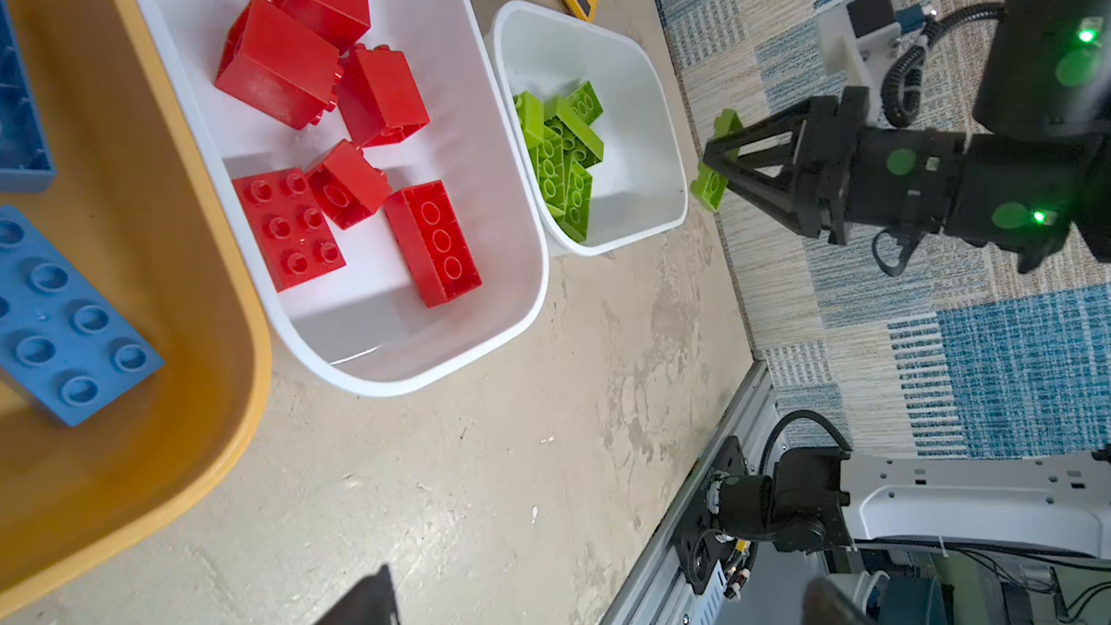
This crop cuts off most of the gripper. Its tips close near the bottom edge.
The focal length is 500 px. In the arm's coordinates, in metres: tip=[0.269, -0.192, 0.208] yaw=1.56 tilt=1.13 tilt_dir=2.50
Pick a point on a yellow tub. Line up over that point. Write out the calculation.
Yellow tub: at (35, 495)
Where the gripper would land: (222, 563)
Gap right in the picture ≈ -0.061 m
Gap up in the picture ≈ 0.023 m
Picture right, in the arm's axes = (cos(yaw), sin(yaw)) = (cos(1.56), sin(1.56)) = (0.011, 1.000)
Picture up, in the arm's axes = (-sin(yaw), cos(yaw)) = (-1.000, 0.011)
Move = gap right × picture right + gap up × picture up = -0.061 × (0.011, 1.000) + 0.023 × (-1.000, 0.011) = (-0.024, -0.061) m
New position = tip + move = (0.269, -0.192) + (-0.024, -0.061) = (0.245, -0.253) m
Length of the move = √((-0.024)² + (-0.061)²) = 0.066 m
Lined up to begin with (within 0.02 m)? 0.066 ≥ 0.02, so no
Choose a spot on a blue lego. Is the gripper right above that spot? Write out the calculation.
Blue lego: at (75, 334)
Where the gripper would land: (222, 563)
Gap right in the picture ≈ -0.067 m
Gap up in the picture ≈ 0.071 m
Picture right, in the arm's axes = (cos(yaw), sin(yaw)) = (cos(1.56), sin(1.56)) = (0.011, 1.000)
Picture up, in the arm's axes = (-sin(yaw), cos(yaw)) = (-1.000, 0.011)
Move = gap right × picture right + gap up × picture up = -0.067 × (0.011, 1.000) + 0.071 × (-1.000, 0.011) = (-0.072, -0.066) m
New position = tip + move = (0.269, -0.192) + (-0.072, -0.066) = (0.197, -0.258) m
Length of the move = √((-0.072)² + (-0.066)²) = 0.098 m
Lined up (within 0.02 m)? 0.098 ≥ 0.02, so no
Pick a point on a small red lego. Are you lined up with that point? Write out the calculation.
Small red lego: at (416, 208)
Where the gripper would land: (222, 563)
Gap right in the picture ≈ 0.049 m
Gap up in the picture ≈ 0.175 m
Picture right, in the arm's axes = (cos(yaw), sin(yaw)) = (cos(1.56), sin(1.56)) = (0.011, 1.000)
Picture up, in the arm's axes = (-sin(yaw), cos(yaw)) = (-1.000, 0.011)
Move = gap right × picture right + gap up × picture up = 0.049 × (0.011, 1.000) + 0.175 × (-1.000, 0.011) = (-0.174, 0.051) m
New position = tip + move = (0.269, -0.192) + (-0.174, 0.051) = (0.095, -0.141) m
Length of the move = √((-0.174)² + 0.051²) = 0.181 m
Lined up (within 0.02 m)? 0.181 ≥ 0.02, so no
